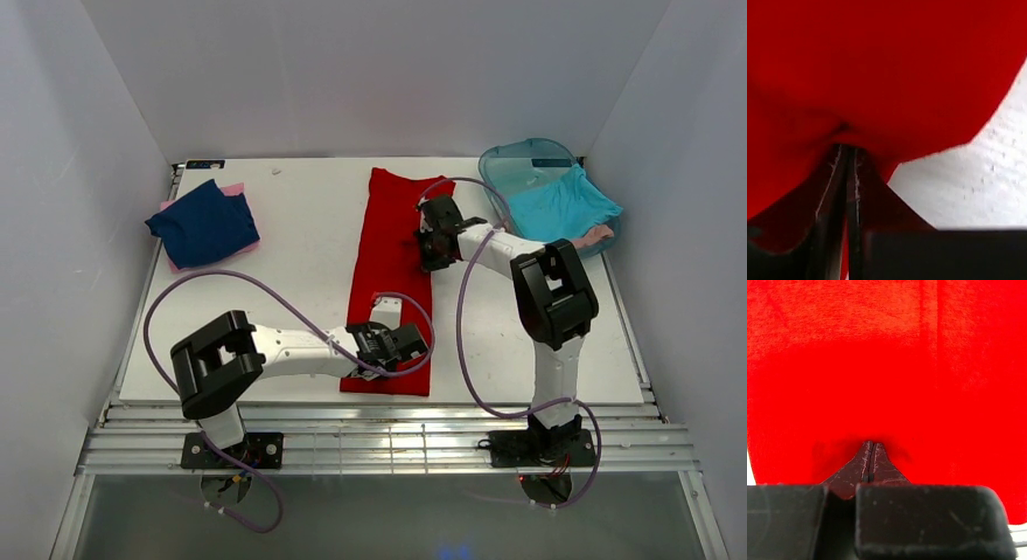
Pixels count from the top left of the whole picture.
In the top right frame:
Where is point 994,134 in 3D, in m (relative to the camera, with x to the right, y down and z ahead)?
(0.035, -0.002, 0.145)

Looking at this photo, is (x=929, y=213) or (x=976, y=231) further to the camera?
(x=929, y=213)

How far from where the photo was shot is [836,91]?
13.3cm

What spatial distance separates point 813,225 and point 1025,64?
86 millimetres

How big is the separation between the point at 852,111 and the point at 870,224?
0.189ft

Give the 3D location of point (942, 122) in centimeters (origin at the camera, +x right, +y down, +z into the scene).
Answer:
(1.7, -0.6, 13.7)

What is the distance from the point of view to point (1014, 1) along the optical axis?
0.12 meters

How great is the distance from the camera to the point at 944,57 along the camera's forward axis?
5.09 inches

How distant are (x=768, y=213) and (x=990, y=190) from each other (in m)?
0.09

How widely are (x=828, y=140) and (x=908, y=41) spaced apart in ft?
0.14

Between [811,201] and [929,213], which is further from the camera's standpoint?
[929,213]

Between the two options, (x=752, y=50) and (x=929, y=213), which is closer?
(x=752, y=50)

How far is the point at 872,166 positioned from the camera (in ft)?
0.41

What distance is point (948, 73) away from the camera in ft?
0.43

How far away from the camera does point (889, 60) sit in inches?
5.15

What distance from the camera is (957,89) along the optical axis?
0.436 ft

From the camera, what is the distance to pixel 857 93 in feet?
0.44
